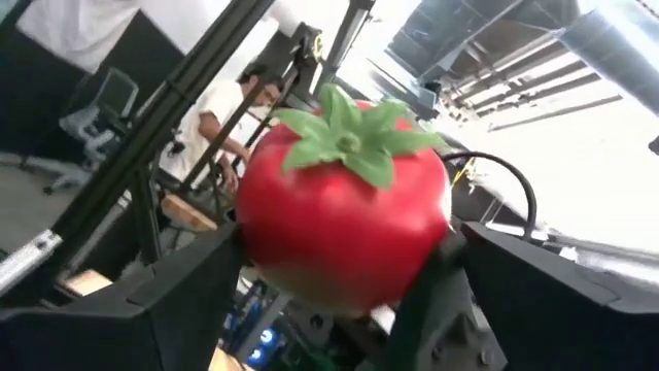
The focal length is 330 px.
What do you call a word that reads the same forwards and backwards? A palindrome
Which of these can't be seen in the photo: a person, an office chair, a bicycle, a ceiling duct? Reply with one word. Bicycle
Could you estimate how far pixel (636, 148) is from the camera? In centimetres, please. 280 cm, roughly.
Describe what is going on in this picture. A gripper with dark fingers is holding a shiny red tomato with a leafy green top. Behind it is a tilted view of a workshop-like room with metal frames, cables and a large duct near the ceiling. A person in a light-coloured shirt is standing in the background, looking down.
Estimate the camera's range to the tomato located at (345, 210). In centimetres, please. That's 9 cm.
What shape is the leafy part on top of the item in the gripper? Like a star
